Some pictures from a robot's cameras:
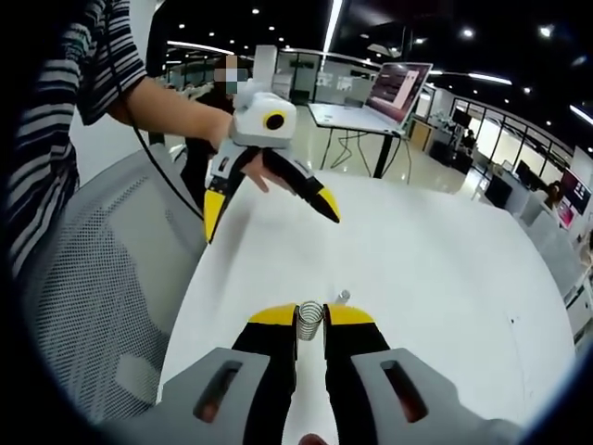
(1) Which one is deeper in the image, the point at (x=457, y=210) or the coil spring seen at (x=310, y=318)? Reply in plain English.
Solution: The point at (x=457, y=210) is deeper.
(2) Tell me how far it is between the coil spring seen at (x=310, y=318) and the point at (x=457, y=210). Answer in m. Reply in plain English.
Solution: approx 0.620 m
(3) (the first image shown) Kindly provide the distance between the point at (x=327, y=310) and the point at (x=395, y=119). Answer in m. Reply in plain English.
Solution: My estimate is 0.592 m.
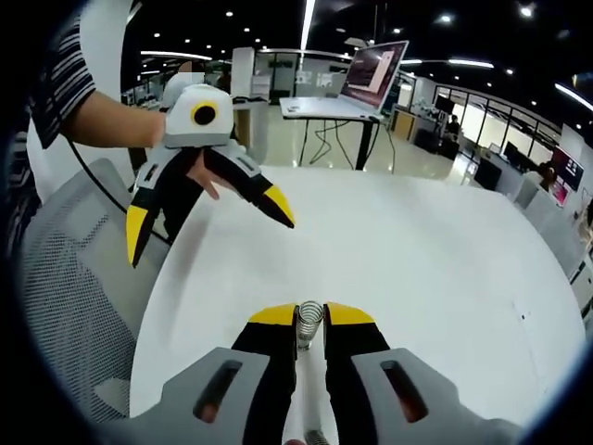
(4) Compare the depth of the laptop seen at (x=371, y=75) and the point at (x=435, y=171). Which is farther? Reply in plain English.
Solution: I think the point at (x=435, y=171).
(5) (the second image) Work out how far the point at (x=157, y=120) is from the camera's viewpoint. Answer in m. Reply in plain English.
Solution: The point at (x=157, y=120) sits about 0.186 m away.
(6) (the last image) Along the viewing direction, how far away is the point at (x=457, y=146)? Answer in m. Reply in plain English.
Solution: Approximately 3.590 m.
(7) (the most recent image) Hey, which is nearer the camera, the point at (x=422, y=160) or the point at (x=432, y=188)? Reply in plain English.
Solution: The point at (x=432, y=188) is in front.
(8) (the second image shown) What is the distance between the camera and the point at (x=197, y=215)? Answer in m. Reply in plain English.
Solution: Its depth is about 0.313 m.
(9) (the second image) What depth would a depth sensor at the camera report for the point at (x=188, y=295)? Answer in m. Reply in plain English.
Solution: 0.195 m from the camera.
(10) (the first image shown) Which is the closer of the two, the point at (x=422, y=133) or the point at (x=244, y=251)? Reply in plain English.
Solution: The point at (x=244, y=251) is nearer.
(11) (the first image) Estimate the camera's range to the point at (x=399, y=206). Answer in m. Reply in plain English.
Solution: Approximately 0.452 m.
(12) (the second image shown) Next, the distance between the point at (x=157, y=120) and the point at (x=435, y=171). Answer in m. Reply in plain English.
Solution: About 3.918 m, straight-line.
